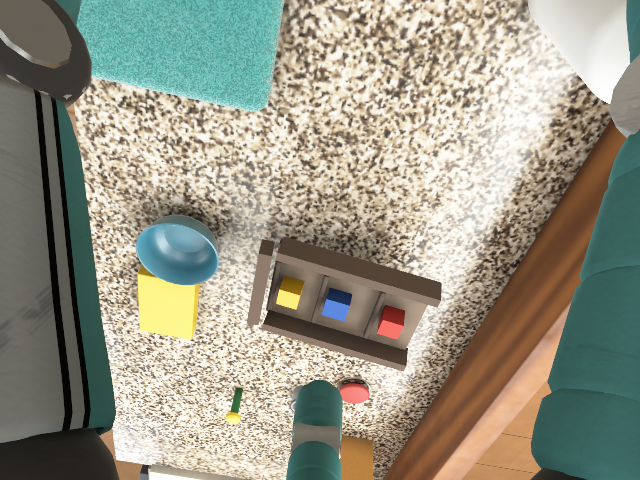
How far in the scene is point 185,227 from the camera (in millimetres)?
701

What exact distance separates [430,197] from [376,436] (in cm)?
64.1

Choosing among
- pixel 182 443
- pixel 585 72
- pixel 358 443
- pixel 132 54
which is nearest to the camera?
pixel 585 72

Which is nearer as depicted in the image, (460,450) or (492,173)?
(492,173)

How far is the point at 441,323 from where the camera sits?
0.868 metres

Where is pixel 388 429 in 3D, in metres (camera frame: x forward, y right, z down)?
(1.096, 0.147, 0.407)

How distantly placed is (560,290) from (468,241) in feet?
0.486

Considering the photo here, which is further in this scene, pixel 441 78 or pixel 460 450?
pixel 460 450

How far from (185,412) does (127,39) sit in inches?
32.14

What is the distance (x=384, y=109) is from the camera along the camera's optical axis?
2.052ft

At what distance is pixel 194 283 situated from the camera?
77.2 centimetres

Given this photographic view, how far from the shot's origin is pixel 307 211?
734mm

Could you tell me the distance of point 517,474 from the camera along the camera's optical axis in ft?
9.870

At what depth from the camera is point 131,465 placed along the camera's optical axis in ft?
10.685

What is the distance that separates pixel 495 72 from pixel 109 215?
56.7 centimetres

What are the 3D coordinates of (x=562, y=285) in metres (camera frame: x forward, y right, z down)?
(0.645, 0.306, 0.057)

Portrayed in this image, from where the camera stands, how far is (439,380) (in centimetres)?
97.2

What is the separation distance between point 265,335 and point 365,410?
29.6 cm

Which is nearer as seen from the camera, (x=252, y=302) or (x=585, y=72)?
(x=585, y=72)

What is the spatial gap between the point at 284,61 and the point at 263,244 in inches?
9.26

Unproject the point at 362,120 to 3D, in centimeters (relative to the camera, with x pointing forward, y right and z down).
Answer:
(63.7, 5.3, -14.9)

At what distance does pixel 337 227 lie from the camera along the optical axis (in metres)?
0.749

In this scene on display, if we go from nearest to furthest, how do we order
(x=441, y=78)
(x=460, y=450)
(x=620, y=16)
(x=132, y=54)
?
(x=620, y=16) < (x=132, y=54) < (x=441, y=78) < (x=460, y=450)
